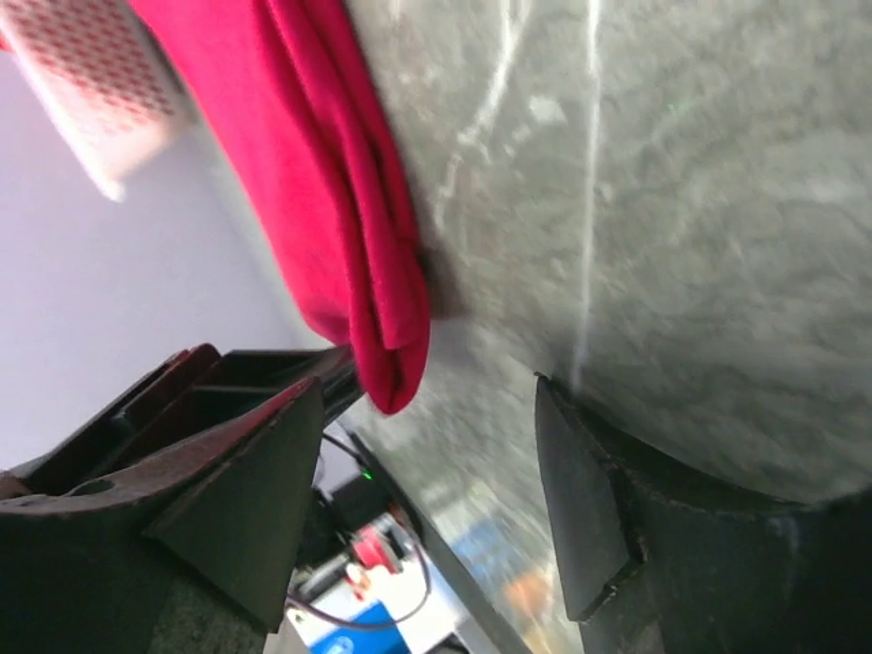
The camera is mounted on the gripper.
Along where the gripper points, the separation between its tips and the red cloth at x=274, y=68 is 6.5 centimeters.
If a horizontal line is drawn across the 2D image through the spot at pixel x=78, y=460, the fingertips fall above it.
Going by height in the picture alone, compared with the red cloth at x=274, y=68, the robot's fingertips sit lower.
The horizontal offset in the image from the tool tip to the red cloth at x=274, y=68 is 4.2 centimeters left.
